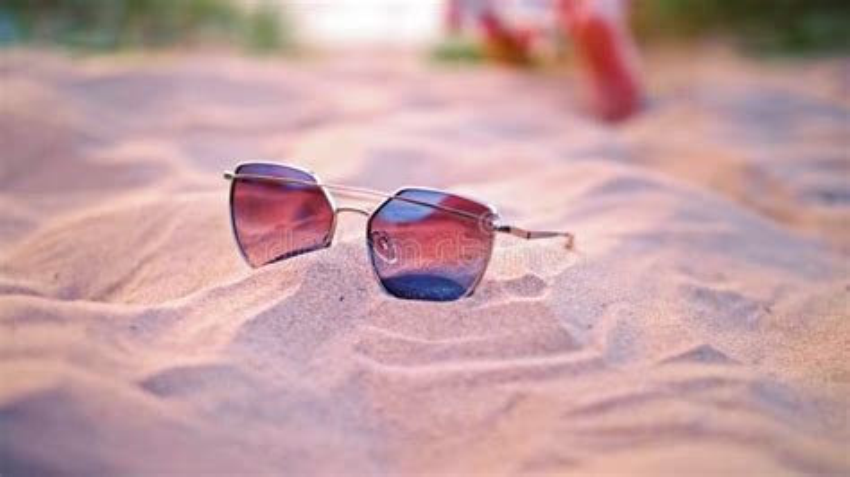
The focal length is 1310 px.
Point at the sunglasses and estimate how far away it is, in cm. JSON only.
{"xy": [393, 228], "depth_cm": 58.9}
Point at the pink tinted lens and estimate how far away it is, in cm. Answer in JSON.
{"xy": [429, 244], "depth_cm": 59.2}
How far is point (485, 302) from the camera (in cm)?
57.8
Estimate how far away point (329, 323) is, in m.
0.562
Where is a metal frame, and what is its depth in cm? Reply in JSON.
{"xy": [388, 198], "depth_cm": 59.0}
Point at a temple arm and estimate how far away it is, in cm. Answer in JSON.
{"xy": [538, 234], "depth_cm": 62.6}
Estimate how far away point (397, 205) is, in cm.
58.9
